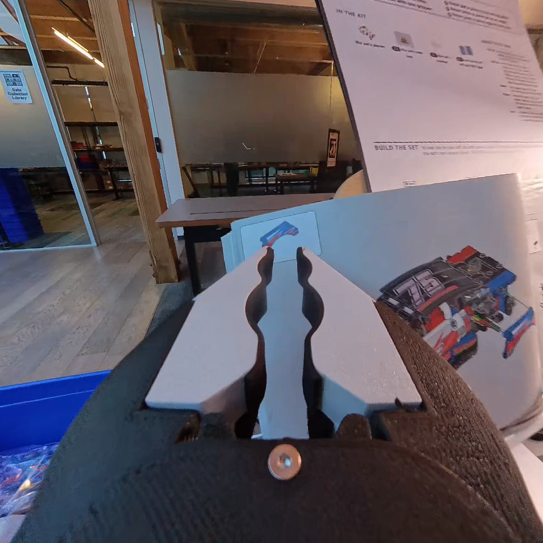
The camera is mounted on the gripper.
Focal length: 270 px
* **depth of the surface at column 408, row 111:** 0.7 ft
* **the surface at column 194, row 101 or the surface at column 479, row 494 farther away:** the surface at column 194, row 101
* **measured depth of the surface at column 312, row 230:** 0.6 ft
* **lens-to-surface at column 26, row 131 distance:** 10.1 ft
